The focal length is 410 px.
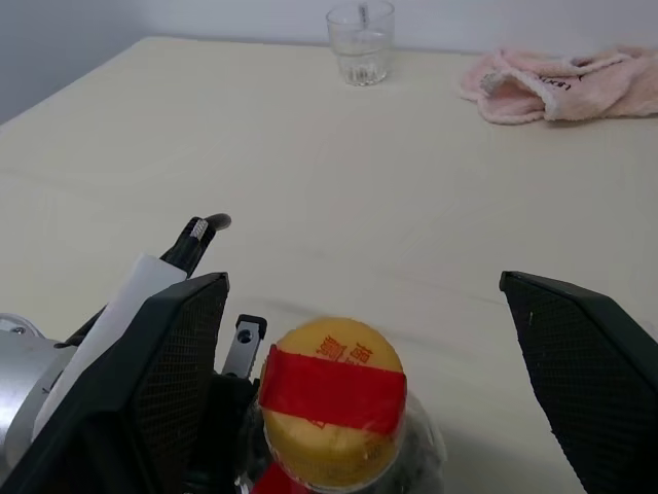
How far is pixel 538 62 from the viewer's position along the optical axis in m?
0.435

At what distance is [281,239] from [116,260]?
0.491 ft

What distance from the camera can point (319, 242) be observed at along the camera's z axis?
34.2 cm

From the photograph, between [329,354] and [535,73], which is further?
[535,73]

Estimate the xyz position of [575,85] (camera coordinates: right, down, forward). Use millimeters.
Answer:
(254, -163, 403)

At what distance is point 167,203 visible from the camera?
16.01 inches

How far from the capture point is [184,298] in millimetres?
77

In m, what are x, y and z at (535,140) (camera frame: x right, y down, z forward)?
(0.210, -0.107, 0.398)

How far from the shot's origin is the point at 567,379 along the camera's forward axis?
0.250 feet

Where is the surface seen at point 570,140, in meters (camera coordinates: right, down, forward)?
(0.240, -0.105, 0.390)

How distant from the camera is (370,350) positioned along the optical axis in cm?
9.5

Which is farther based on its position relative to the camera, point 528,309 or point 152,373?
point 528,309

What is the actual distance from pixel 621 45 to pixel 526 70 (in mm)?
116

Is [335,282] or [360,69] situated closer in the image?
[335,282]

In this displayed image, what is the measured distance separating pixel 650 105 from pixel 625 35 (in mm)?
119

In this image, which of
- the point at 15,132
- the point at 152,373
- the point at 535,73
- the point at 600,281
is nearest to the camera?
the point at 152,373

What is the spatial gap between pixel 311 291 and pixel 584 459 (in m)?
0.243

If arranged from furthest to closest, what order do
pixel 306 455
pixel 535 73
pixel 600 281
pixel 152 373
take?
pixel 535 73 > pixel 600 281 > pixel 306 455 > pixel 152 373

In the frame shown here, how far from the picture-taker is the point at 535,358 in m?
0.088

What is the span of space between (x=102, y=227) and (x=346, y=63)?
34.4cm

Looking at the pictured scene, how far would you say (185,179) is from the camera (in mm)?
429

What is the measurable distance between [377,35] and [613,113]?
27.5cm

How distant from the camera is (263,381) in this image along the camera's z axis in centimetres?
9.5
